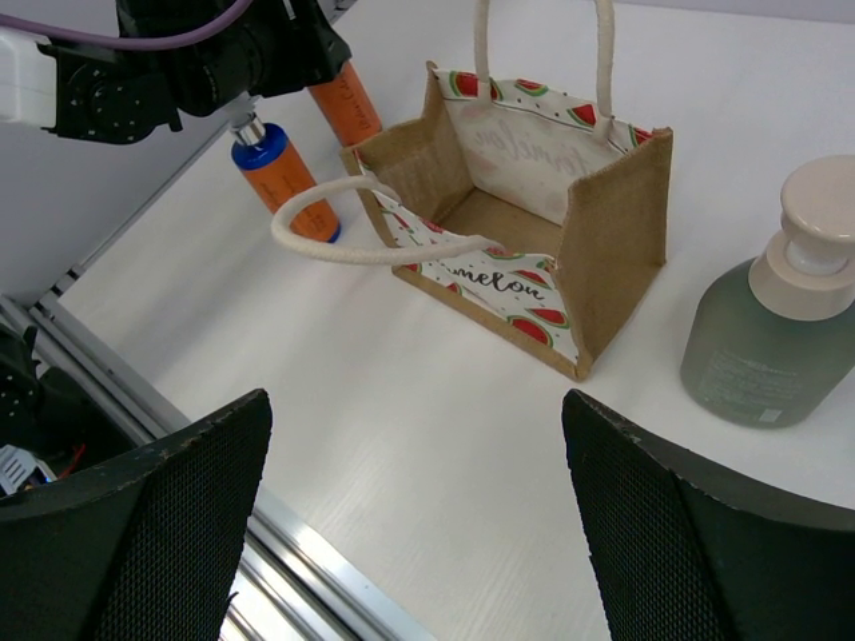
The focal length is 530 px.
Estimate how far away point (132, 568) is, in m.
0.077
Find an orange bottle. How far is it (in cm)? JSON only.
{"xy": [345, 104], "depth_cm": 53.5}
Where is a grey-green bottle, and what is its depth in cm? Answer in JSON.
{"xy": [768, 342], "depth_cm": 28.1}
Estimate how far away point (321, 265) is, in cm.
56.7
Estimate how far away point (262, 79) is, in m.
0.452
